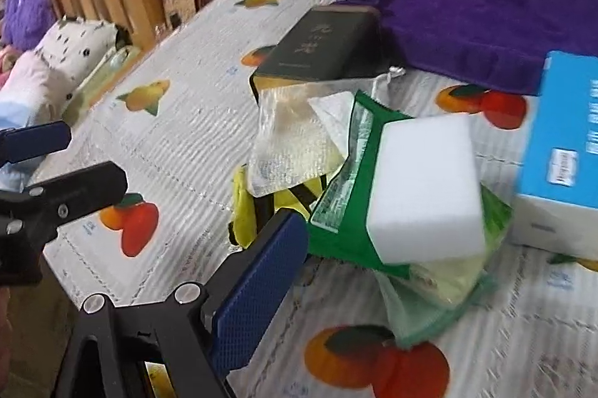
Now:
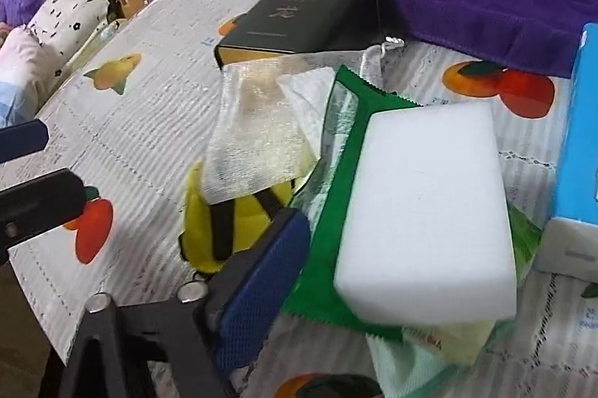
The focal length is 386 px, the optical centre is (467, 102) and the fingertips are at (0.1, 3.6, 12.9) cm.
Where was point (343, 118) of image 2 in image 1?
[363, 128]
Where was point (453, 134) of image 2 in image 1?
[440, 134]
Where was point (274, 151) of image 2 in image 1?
[307, 155]
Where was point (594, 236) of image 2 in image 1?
[552, 211]
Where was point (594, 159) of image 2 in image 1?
[547, 153]
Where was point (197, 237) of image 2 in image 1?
[246, 222]
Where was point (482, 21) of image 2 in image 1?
[467, 51]
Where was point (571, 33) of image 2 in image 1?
[539, 59]
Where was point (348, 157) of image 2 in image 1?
[369, 153]
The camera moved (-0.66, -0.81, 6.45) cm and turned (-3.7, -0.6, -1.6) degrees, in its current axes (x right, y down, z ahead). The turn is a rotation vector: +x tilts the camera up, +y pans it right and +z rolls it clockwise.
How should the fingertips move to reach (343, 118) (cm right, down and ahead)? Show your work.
Match in image 1: (363, 128)
Lens distortion: small
With the camera's turn undone = (363, 128) rotated by (3.7, 0.6, 1.6) degrees = (367, 100)
Disparity in x = 367 - 343 = 24 px
Pixels from centre = 367 - 467 = -100 px
Depth = (focal length * move right - pixels from centre * move ahead) / disparity = (386 * (-0.66) - (-100) * 6.45) / 24 = (-254.76 - (-645)) / 24 = 390.24 / 24 = 16.3 cm
Right of the camera ~ -5.4 cm
Down from the camera ~ 0.7 cm
From the fingertips = (right, down, depth) - fingertips = (-5.4, 0.7, 16.3) - (0.1, 3.6, 12.9) = (-5.5, -2.9, 3.4) cm
Between the fingers? no
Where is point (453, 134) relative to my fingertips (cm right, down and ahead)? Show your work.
Match in image 1: (440, 134)
Lens distortion: small
With the camera's turn undone = (440, 134) rotated by (3.7, 0.6, 1.6) degrees = (444, 108)
Disparity in y = 108 - 134 = -26 px
Pixels from centre = 108 - 102 = 6 px
Depth = (focal length * move down - pixels from centre * move ahead) / disparity = (386 * (-0.81) - 6 * 6.45) / (-26) = (-312.66 - 38.7) / (-26) = -351.36 / (-26) = 13.5 cm
Right of the camera = (x - centre x) * depth / focal length = (453 - 467) * 13.5 / 386 = -0.5 cm
Down from the camera = (y - centre y) * depth / focal length = (134 - 102) * 13.5 / 386 = 1.1 cm
From the fingertips = (right, down, depth) - fingertips = (-0.5, 1.1, 13.5) - (0.1, 3.6, 12.9) = (-0.6, -2.5, 0.6) cm
Between the fingers? no
